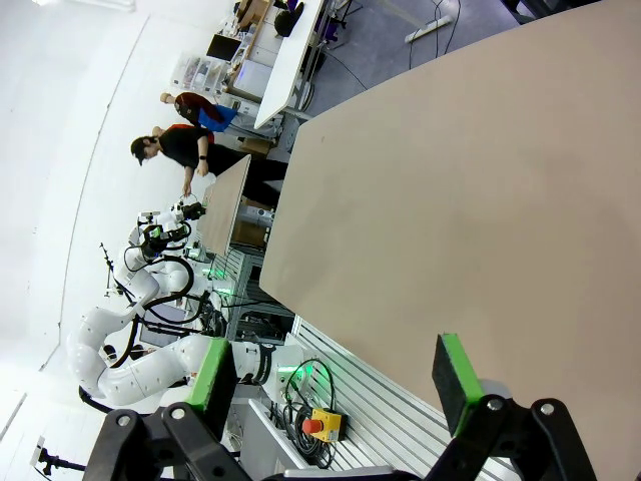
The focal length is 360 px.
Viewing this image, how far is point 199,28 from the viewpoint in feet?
14.10

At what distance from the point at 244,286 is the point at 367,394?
55.73 inches

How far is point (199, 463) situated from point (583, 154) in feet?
1.49

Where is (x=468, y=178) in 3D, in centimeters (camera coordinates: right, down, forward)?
(21.8, -9.8, 50.7)

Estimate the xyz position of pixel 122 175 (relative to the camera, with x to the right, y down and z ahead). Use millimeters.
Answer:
(-2570, -888, 4156)

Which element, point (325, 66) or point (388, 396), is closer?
point (388, 396)

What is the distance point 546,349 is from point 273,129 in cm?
477.0

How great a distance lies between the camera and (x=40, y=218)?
365.5cm

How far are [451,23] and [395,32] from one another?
697 millimetres

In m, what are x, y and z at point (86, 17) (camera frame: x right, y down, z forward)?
(-3.236, -3.122, 3.524)

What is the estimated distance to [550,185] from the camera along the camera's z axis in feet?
1.24

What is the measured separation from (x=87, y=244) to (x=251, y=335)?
10.075ft

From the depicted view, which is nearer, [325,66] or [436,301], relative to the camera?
[436,301]

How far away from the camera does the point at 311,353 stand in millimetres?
1075

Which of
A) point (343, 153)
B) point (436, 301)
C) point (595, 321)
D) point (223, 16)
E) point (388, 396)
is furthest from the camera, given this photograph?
point (223, 16)

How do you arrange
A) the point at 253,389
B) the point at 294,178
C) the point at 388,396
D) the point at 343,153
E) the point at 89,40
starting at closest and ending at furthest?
the point at 388,396
the point at 343,153
the point at 294,178
the point at 253,389
the point at 89,40

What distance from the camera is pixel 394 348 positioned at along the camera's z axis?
22.34 inches

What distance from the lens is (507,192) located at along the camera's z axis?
1.428 feet

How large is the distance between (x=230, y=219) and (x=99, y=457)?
6.504 ft

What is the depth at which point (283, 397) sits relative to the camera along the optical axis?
1045mm

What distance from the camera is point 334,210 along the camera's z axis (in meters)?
0.87

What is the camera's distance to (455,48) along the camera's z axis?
185.1 centimetres

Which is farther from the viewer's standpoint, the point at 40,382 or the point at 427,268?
the point at 40,382
